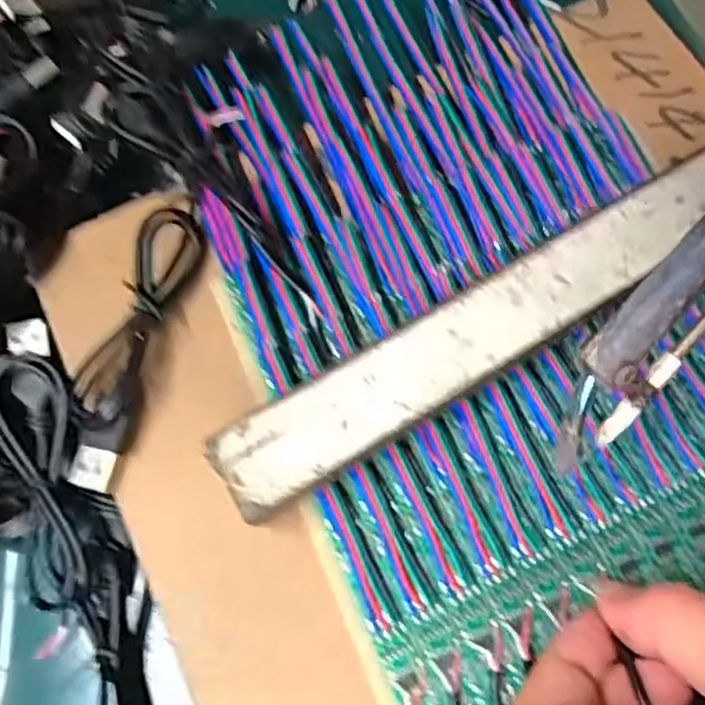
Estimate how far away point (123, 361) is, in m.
0.230
